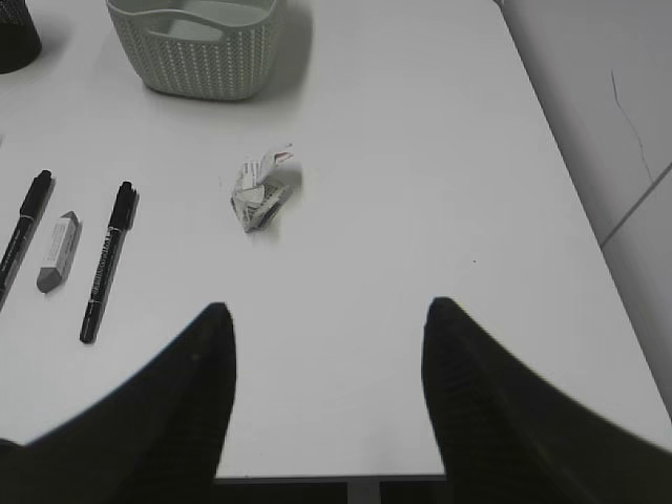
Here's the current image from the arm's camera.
Which way should the camera pan to bring the eraser near (57, 261) to the middle of the frame: left or right?
a. right
b. left
b. left
If someone looks at a mirrored copy of this photo, which side, right or left, should they search for the basket near (208, 49)?
a. right
b. left
a. right
When laying out callouts, which side of the eraser near (57, 261), left or right, is nearer the gripper?
a. right
b. left
a. right
